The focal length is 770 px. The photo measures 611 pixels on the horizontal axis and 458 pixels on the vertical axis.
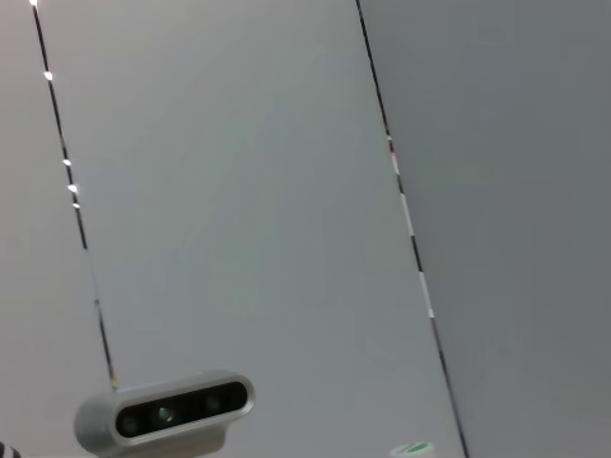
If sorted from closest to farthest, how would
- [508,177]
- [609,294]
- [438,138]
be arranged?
1. [609,294]
2. [508,177]
3. [438,138]

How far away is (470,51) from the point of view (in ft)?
2.73

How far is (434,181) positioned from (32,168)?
47.0 cm

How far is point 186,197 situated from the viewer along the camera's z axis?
93.2 cm

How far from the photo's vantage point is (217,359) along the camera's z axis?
0.91 meters

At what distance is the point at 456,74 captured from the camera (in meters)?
0.86

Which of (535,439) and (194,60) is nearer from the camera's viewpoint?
(535,439)

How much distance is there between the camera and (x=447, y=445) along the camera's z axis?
977 mm

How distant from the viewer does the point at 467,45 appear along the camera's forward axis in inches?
32.89

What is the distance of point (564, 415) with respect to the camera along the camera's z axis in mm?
795

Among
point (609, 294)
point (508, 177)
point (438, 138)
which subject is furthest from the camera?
point (438, 138)

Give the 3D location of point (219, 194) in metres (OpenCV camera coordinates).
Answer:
(-0.105, -0.043, 0.944)

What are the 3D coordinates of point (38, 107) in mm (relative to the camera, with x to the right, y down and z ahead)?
(-307, -140, 902)

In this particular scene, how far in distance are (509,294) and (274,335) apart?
0.933ft

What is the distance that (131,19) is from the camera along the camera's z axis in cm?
94.8

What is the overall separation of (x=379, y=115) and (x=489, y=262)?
0.27 metres

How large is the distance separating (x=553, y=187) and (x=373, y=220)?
0.29 meters

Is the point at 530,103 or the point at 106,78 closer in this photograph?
the point at 530,103

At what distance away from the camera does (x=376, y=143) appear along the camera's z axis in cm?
101.1

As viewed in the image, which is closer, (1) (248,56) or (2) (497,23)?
(2) (497,23)

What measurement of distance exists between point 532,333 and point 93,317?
486 mm

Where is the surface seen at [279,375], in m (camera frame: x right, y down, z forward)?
(-0.031, 0.178, 0.931)

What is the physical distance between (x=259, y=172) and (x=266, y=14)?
209 millimetres
